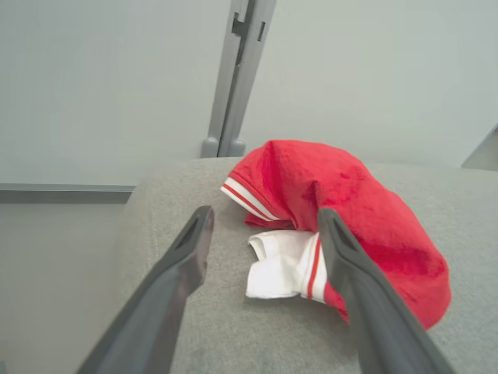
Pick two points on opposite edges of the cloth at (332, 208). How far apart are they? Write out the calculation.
True size ≈ 19.0 cm
Edge pixels: (244, 157), (448, 276)
Apparent size = √((448 − 244)² + (276 − 157)²) = 236 px
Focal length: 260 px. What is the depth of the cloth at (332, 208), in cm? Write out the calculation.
Distance = focal length × true size ÷ apparent size = 260 × 19.0 ÷ 236 = 20.9 cm
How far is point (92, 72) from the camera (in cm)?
47.6
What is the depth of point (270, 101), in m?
0.624
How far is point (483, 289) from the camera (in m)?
0.284
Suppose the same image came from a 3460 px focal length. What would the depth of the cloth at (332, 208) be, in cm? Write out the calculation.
Distance = focal length × true size ÷ apparent size = 3460 × 19.0 ÷ 236 = 278.6 cm
